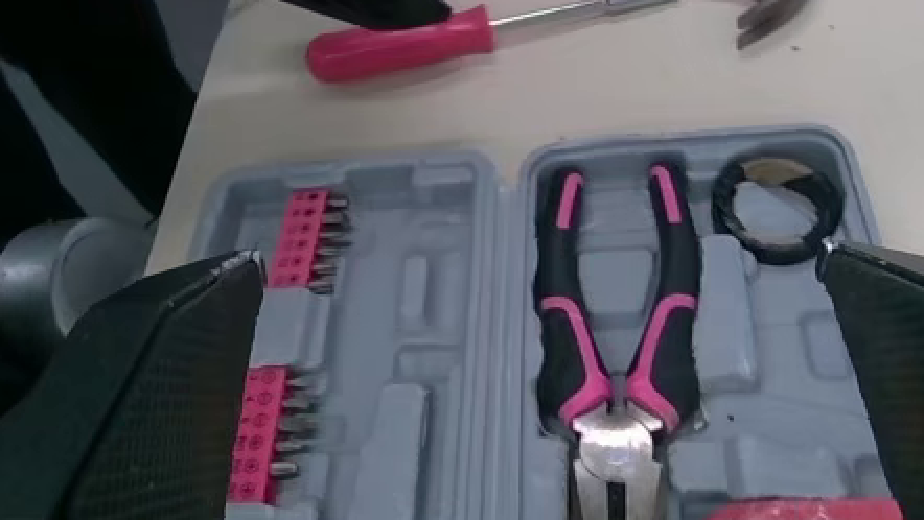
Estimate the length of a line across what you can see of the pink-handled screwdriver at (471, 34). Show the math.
Physical span ≈ 17.9 cm
Edge pixels: (308, 62), (673, 0)
Span in pixels = √((673 − 308)² + (62 − 0)²) = 370 px
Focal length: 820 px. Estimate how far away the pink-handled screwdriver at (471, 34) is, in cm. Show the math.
Distance from the camera = focal length × physical span / span in pixels = 820 × 17.9 / 370 = 39.7 cm
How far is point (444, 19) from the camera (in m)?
0.35
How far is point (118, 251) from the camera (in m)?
0.37
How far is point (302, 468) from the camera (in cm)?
27.3
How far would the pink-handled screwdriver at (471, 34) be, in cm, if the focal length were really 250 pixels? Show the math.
Distance from the camera = focal length × physical span / span in pixels = 250 × 17.9 / 370 = 12.1 cm
